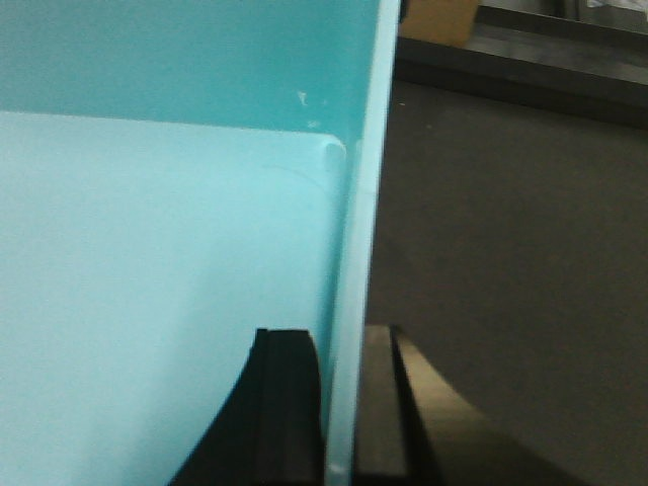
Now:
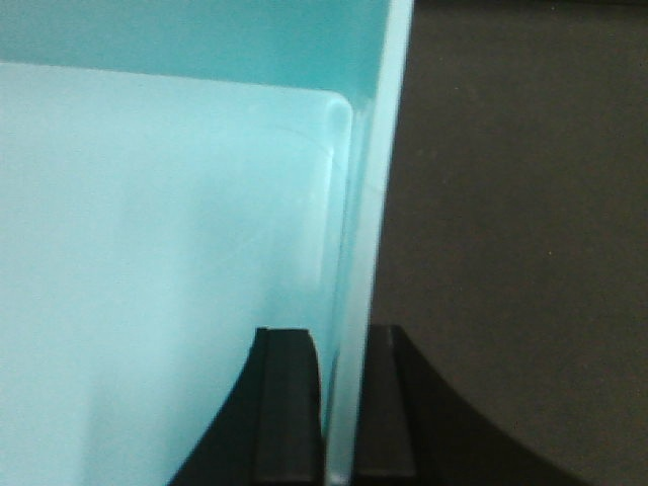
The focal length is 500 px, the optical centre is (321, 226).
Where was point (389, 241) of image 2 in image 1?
hidden
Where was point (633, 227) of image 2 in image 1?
[588, 320]
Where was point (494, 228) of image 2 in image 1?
[459, 315]
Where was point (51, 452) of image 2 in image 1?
out of view
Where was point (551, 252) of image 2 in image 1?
[512, 342]
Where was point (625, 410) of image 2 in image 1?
out of view
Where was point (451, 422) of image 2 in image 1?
on the gripper
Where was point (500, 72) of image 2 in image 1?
[466, 167]
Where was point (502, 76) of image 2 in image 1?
[468, 171]
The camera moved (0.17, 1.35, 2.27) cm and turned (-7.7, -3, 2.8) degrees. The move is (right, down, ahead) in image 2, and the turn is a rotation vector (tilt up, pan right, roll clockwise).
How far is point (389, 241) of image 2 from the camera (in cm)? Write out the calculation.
In image 1: hidden, so can't triangulate
Depth ≈ 52.3 cm
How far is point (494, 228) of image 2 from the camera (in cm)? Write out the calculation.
In image 1: (459, 315)
Lens distortion: small
Corrected for the turn = (459, 315) rotated by (7.7, 3, -2.8) degrees = (488, 240)
Disparity in y = 240 - 228 = 12 px
Pixels from centre = 240 - 226 = 14 px
Depth = (focal length × move down - pixels from centre × move ahead) / disparity = (500 × 1.35 - 14 × 2.27) / 12 = (675 - 31.78) / 12 = 643.22 / 12 = 53.6 cm
